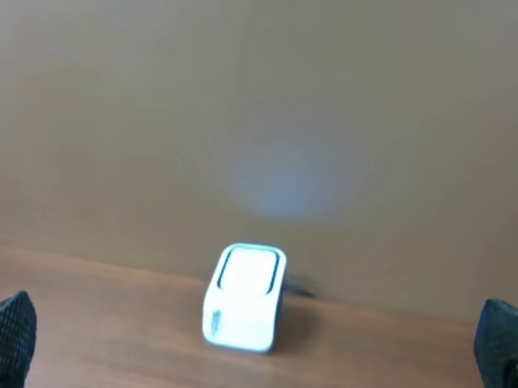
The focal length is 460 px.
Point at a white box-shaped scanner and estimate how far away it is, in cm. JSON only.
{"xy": [242, 297], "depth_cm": 55.5}
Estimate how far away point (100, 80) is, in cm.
71.2
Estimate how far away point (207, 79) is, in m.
0.660
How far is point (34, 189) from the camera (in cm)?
79.4
